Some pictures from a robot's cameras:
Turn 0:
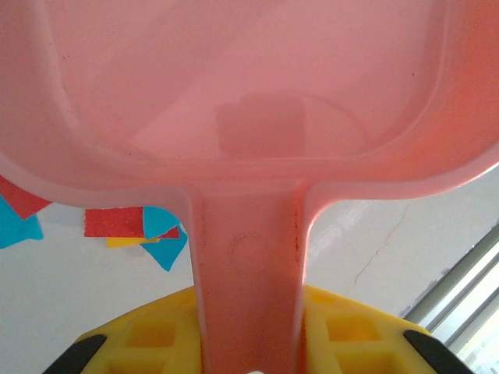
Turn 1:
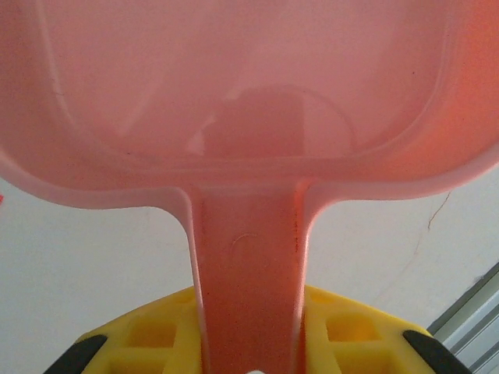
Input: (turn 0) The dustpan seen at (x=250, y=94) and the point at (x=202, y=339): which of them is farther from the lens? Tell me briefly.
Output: That's the dustpan seen at (x=250, y=94).
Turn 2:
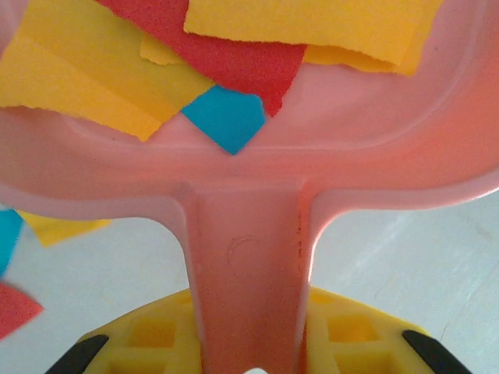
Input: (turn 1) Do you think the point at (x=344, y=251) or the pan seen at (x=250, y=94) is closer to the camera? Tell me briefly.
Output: The pan seen at (x=250, y=94), it seems.
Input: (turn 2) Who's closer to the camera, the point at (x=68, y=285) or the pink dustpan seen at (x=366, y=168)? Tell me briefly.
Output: The pink dustpan seen at (x=366, y=168), it seems.
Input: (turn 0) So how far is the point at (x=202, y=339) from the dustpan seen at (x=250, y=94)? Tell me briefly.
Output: Around 6.9 centimetres.
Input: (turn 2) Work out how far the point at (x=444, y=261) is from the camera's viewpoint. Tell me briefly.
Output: Maybe 24.1 centimetres.
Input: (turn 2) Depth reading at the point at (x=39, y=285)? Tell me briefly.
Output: Roughly 20.1 centimetres.
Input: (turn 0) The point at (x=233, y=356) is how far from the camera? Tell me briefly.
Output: Around 6.9 centimetres.
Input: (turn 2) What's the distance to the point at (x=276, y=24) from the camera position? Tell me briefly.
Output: Looks like 7.4 centimetres.
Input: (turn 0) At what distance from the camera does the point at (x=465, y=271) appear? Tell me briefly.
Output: 32.4 centimetres or so.
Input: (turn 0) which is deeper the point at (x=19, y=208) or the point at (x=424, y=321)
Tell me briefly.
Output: It's the point at (x=424, y=321).
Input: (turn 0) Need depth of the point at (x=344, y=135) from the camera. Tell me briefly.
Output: That's 9.5 centimetres.
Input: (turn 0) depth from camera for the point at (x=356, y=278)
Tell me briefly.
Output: Close to 30.2 centimetres.
